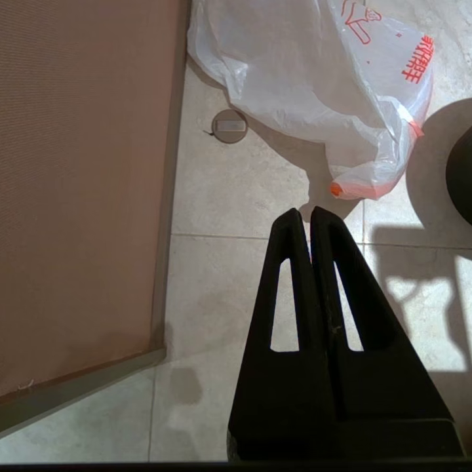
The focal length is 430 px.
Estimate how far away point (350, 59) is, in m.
0.49
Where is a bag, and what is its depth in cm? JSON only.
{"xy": [318, 63], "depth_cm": 55.4}
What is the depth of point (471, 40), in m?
0.75
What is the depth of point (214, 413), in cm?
61.6
